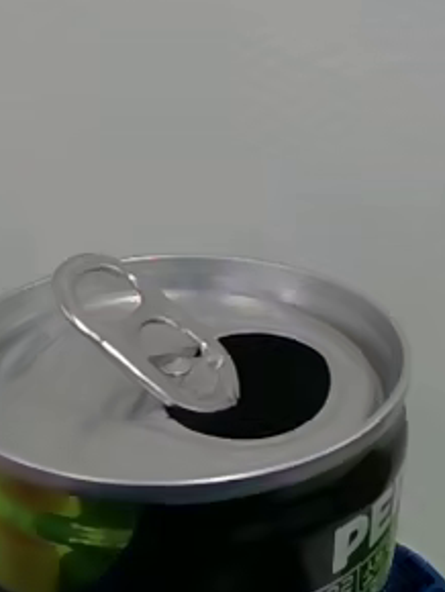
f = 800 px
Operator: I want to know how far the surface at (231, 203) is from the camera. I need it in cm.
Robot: 17.8
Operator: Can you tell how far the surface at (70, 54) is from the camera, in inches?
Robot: 6.2
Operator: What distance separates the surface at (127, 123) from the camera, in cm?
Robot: 16.5
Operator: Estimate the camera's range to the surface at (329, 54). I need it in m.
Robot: 0.172
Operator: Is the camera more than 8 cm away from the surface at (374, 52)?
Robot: Yes.
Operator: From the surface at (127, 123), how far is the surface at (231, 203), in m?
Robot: 0.029
